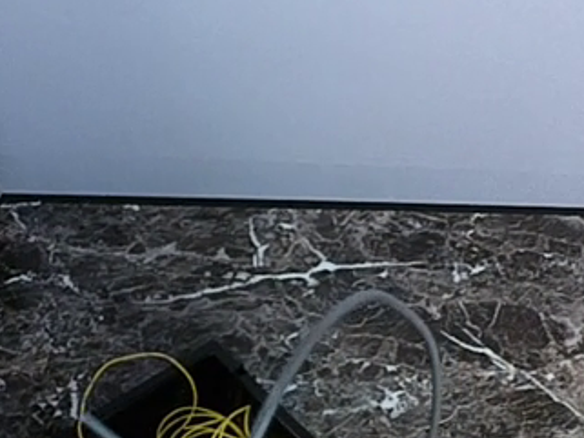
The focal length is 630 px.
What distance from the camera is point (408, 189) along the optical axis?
0.719 meters

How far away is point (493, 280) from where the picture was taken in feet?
2.060

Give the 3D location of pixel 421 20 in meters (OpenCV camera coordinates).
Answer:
(0.130, -0.190, 0.583)

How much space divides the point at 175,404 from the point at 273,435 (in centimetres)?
7.5

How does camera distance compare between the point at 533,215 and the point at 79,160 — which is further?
the point at 533,215

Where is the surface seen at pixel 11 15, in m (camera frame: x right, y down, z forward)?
(-0.266, -0.200, 0.539)

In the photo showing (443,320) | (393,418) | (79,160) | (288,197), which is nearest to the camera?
(393,418)

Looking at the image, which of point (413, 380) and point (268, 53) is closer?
point (413, 380)

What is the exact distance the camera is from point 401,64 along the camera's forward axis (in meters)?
0.613

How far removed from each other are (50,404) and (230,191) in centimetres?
32.2

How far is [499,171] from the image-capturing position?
71.2cm

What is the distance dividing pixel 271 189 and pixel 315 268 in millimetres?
126

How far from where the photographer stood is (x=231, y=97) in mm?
623

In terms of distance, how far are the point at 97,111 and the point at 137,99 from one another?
0.150 feet

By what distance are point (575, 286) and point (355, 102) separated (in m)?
0.308

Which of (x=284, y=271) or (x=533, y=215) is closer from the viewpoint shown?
(x=284, y=271)

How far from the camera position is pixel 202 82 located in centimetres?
60.9

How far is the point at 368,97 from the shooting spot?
636 millimetres

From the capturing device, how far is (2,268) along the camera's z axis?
1.893ft

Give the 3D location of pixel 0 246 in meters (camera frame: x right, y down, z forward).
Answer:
(-0.300, 0.030, 0.598)

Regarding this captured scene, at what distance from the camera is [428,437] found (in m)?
0.484

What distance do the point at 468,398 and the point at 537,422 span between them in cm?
6.8

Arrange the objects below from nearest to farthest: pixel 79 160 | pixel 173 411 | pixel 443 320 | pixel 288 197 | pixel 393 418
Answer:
pixel 173 411 → pixel 393 418 → pixel 443 320 → pixel 79 160 → pixel 288 197
